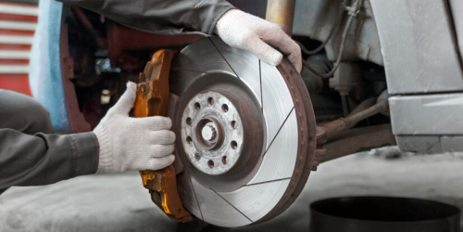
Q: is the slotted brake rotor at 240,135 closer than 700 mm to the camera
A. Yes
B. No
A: B.
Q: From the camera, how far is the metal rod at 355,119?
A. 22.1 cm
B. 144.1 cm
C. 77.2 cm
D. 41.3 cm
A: B.
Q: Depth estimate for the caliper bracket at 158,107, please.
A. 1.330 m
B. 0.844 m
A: A.
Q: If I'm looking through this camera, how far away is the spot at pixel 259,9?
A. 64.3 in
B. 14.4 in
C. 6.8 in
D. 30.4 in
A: A.
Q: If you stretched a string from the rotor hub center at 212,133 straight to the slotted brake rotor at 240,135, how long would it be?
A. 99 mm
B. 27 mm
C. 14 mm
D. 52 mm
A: D.
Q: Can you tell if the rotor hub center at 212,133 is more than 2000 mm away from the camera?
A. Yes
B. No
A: B.
